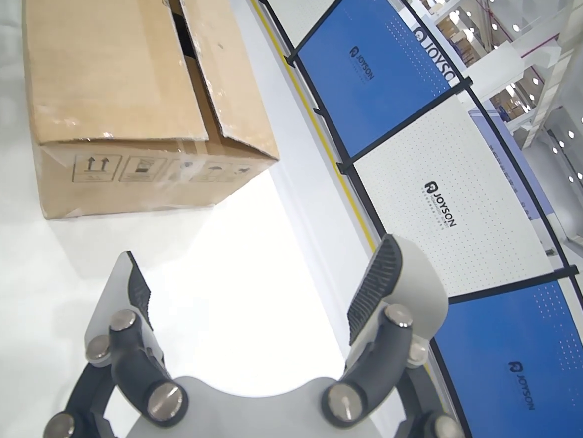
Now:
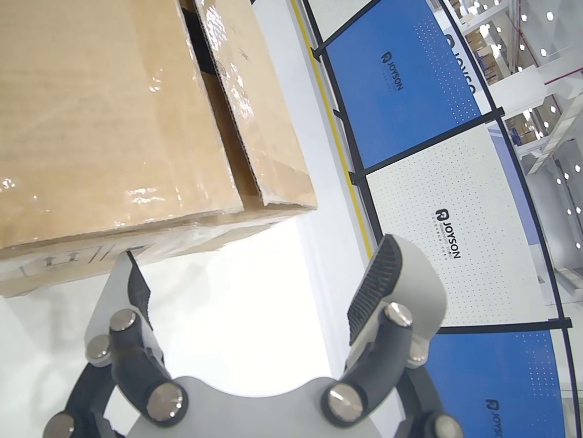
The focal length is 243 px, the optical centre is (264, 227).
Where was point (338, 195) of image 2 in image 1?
[329, 185]
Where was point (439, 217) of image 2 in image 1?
[428, 190]
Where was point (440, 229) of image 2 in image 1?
[432, 201]
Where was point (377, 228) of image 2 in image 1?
[373, 212]
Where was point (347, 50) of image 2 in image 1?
[318, 51]
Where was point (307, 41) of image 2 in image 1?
[280, 50]
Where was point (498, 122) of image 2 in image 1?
[469, 92]
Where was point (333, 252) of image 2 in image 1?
[331, 237]
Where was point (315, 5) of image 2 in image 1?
[282, 17]
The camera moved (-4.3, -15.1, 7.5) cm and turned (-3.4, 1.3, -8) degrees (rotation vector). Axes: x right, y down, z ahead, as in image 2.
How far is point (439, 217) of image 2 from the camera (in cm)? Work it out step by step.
Match in image 1: (428, 190)
Lens distortion: too large to triangulate
Depth ≈ 190.8 cm
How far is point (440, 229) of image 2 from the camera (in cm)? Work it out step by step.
Match in image 1: (432, 201)
Lens distortion: too large to triangulate
Depth ≈ 190.2 cm
